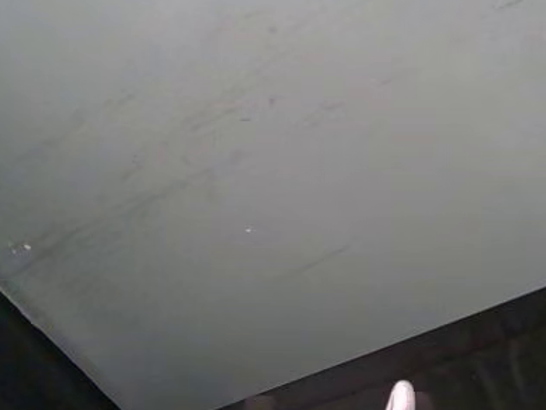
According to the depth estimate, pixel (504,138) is 26.5 inches from the camera.
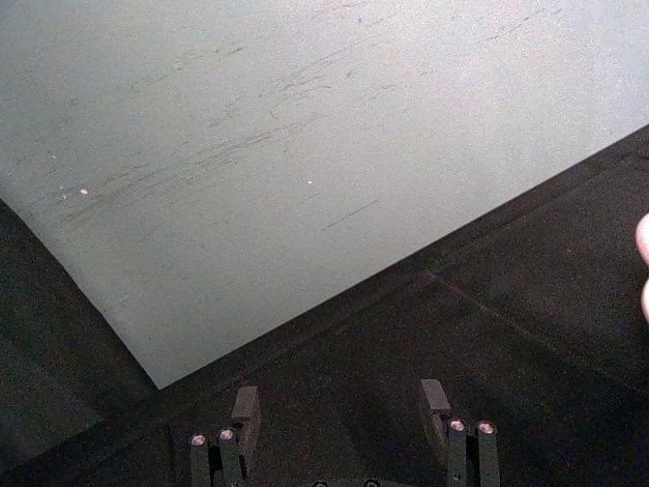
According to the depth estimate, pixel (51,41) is 21.1 inches from the camera.
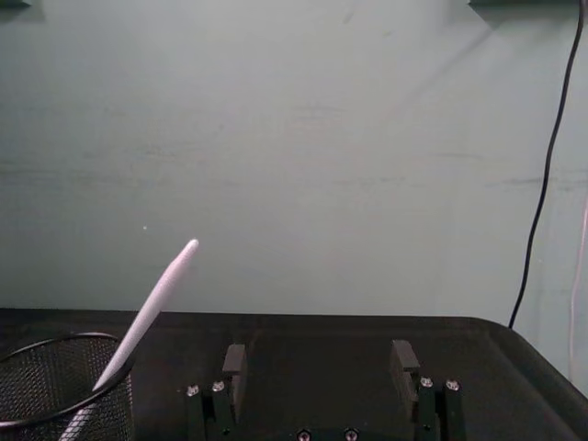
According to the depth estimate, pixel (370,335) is 17.4 inches from the camera.
